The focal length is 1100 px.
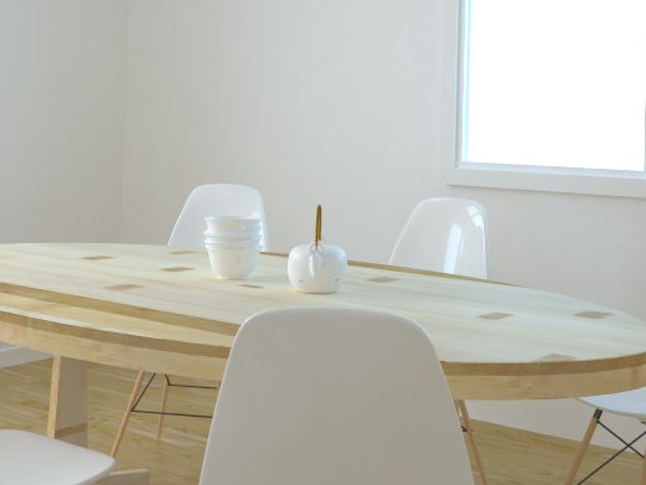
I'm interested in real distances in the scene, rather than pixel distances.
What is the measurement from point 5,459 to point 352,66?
266 centimetres

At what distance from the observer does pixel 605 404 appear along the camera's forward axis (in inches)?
108

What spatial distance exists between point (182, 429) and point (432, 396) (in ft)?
9.02

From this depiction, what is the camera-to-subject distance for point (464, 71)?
4.22m

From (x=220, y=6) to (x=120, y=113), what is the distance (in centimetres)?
80

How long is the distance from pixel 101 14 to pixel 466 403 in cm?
255

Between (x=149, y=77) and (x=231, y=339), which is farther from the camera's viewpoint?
(x=149, y=77)

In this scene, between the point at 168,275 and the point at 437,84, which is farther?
the point at 437,84

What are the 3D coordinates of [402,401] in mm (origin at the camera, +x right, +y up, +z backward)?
(109, -213, -1535)

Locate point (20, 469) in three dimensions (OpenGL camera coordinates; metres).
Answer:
(-0.59, -0.44, -2.27)

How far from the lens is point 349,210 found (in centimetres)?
466

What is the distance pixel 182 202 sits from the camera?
5.27 m

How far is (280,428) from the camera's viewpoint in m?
1.57

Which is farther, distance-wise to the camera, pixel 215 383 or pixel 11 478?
pixel 215 383

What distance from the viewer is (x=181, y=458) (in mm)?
3837

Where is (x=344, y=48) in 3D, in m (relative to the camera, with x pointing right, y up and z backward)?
(0.09, 0.82, -4.61)

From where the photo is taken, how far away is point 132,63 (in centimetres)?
543

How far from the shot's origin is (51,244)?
355 centimetres

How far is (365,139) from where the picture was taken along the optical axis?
4.58m

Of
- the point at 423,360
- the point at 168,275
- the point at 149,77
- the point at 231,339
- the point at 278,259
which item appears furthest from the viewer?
the point at 149,77

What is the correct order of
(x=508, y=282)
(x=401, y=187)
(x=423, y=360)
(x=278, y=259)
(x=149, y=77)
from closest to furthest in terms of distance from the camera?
(x=423, y=360), (x=278, y=259), (x=508, y=282), (x=401, y=187), (x=149, y=77)

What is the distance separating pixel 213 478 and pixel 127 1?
13.6ft

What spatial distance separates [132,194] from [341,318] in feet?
13.5
